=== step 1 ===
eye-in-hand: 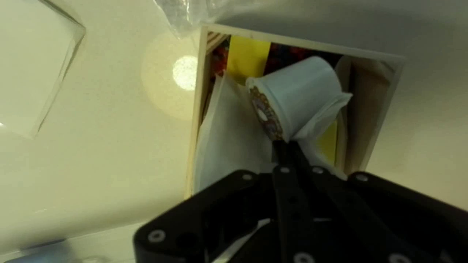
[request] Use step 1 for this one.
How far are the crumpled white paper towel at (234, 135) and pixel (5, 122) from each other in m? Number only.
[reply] 0.233
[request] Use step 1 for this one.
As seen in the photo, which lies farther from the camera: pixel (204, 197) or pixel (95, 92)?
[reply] pixel (95, 92)
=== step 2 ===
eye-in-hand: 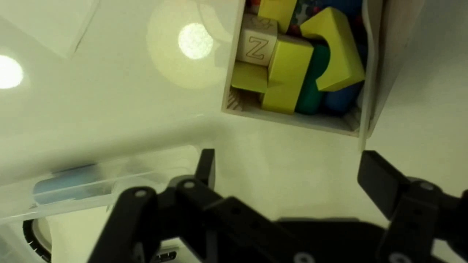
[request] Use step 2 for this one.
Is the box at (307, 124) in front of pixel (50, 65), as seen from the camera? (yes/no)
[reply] Yes.
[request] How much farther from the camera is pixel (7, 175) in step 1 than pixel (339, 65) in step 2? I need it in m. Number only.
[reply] 0.064
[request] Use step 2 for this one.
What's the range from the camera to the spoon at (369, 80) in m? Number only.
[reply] 0.219
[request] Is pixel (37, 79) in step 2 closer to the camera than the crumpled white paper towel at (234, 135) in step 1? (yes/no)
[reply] No.
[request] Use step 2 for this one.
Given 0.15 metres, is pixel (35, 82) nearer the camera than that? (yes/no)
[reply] No.
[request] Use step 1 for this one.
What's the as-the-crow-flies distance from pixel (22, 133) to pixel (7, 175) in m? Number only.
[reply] 0.055
